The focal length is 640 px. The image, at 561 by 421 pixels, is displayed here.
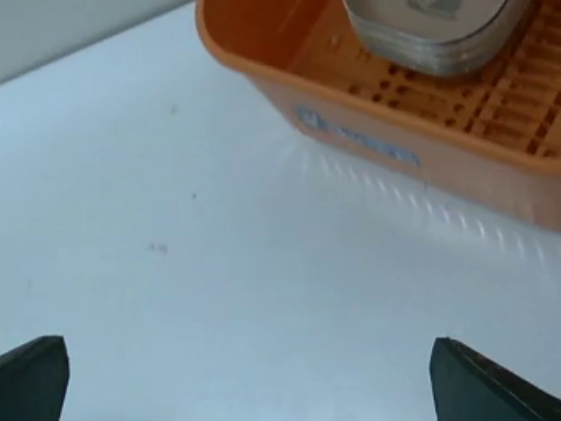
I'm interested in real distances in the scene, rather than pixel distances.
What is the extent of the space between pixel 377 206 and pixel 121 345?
0.964 ft

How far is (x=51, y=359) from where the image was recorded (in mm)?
137

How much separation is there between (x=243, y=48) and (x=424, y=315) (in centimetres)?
28.4

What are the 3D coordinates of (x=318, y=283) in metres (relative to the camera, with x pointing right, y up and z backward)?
(0.035, -0.067, -0.586)

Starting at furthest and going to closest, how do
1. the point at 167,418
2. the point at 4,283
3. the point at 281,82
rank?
the point at 4,283 → the point at 167,418 → the point at 281,82

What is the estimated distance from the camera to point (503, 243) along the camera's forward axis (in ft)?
1.751

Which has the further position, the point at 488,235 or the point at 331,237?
the point at 331,237

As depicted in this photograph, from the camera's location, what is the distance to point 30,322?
705mm

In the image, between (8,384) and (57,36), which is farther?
(57,36)

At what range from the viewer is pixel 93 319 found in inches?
26.47

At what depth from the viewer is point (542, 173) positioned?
0.380 m

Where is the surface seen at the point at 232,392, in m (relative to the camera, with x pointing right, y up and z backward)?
(-0.045, -0.168, -0.578)

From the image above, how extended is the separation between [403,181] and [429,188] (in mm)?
26

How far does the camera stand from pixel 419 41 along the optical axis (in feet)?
1.722

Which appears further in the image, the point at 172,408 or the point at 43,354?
the point at 172,408

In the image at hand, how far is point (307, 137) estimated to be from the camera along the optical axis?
25.65 inches

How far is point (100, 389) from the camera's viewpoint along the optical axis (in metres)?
0.637

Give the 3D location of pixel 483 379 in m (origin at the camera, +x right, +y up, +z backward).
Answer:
(0.036, -0.030, -0.112)

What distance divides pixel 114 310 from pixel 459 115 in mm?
392

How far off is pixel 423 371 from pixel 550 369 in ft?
0.319

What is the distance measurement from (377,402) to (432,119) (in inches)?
10.10

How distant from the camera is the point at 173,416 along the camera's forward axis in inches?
23.33

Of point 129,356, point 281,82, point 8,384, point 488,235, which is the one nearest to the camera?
point 8,384
